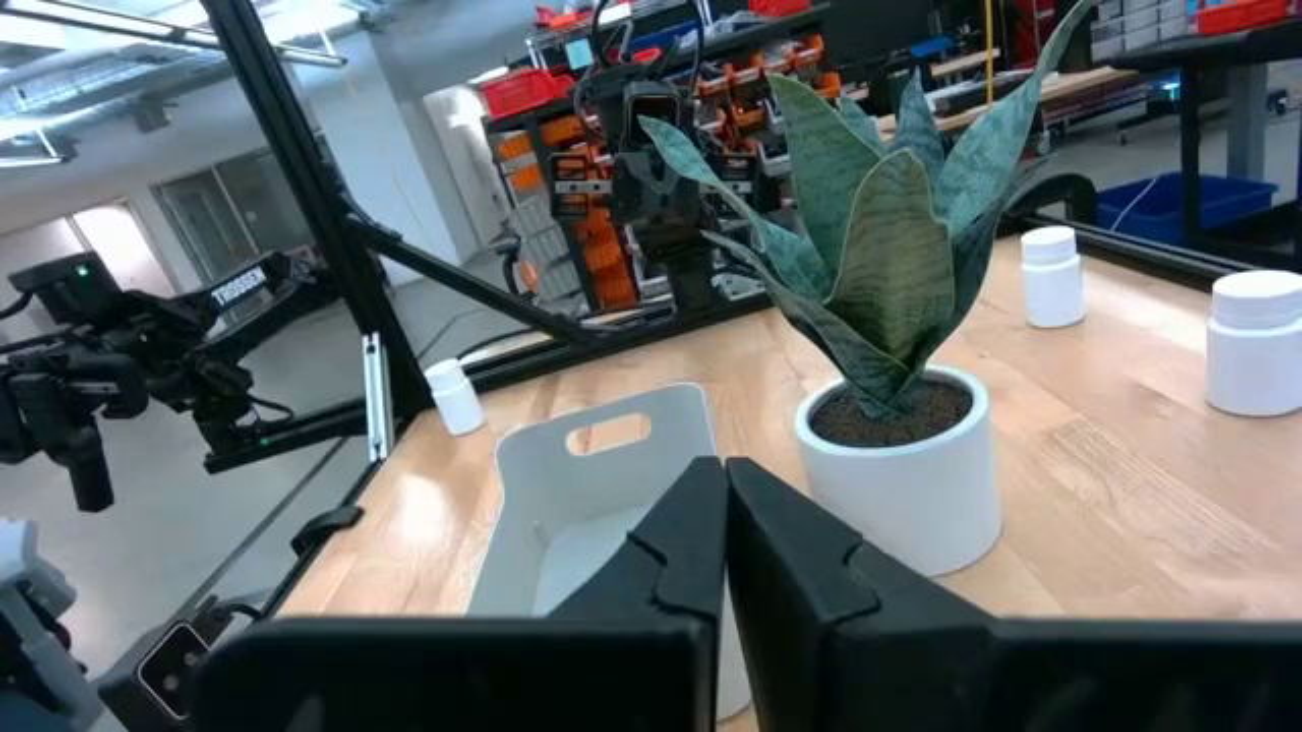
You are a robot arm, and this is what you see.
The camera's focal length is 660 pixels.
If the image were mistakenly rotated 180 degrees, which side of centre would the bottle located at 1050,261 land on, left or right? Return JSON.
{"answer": "left"}
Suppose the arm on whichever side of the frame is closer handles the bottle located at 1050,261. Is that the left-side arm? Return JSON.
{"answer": "no"}
